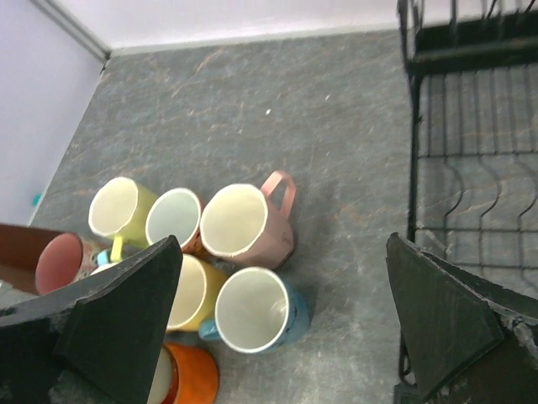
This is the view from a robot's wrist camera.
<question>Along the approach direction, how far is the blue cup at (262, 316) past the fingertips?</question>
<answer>About 7.8 centimeters along the axis.</answer>
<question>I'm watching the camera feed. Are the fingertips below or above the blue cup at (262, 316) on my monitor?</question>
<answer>The fingertips appear above the blue cup at (262, 316) in the image.</answer>
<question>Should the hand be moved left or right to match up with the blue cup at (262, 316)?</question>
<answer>Left, that's it.</answer>
